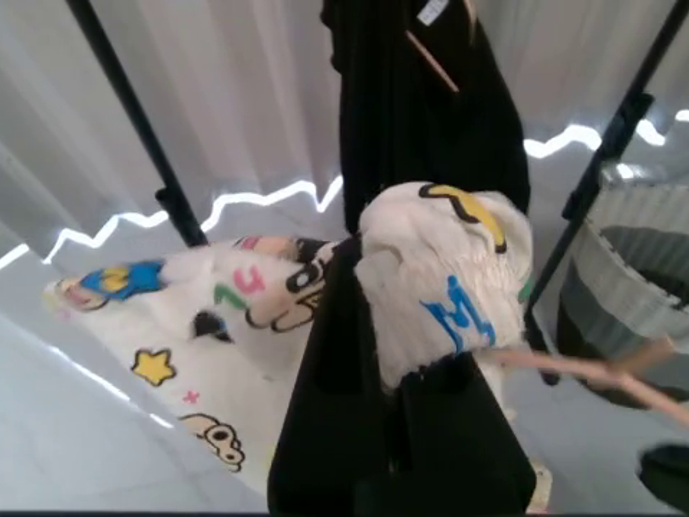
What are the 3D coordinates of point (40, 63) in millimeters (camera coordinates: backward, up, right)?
(-1042, 448, -698)

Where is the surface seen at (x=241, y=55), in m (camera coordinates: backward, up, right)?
(-1.154, 0.506, -0.257)

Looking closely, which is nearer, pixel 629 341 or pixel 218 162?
pixel 629 341

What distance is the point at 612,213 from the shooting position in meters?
1.06

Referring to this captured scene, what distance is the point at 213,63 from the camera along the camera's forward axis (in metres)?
1.16

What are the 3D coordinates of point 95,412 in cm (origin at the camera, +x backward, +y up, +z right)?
(-123.3, -42.0, -67.6)

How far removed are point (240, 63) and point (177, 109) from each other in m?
0.22

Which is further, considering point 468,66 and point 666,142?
point 666,142

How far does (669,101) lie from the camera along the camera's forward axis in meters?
1.55

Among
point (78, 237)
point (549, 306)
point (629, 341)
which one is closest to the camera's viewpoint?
point (629, 341)

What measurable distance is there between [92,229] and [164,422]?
716mm

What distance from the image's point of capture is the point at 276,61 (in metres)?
1.19

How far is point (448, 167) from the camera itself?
62.7cm

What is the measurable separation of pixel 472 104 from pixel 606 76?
3.887 feet

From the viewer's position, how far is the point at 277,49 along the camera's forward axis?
45.71 inches

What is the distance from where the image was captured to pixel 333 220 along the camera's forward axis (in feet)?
5.04

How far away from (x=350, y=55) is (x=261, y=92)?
74.5 centimetres

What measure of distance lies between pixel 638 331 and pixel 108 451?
1.27 meters

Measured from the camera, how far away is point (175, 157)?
53.20 inches

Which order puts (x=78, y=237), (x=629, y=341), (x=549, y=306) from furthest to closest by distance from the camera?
(x=78, y=237)
(x=549, y=306)
(x=629, y=341)

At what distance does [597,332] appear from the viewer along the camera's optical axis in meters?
1.03

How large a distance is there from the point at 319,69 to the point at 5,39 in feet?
2.36

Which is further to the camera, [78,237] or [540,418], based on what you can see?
[78,237]
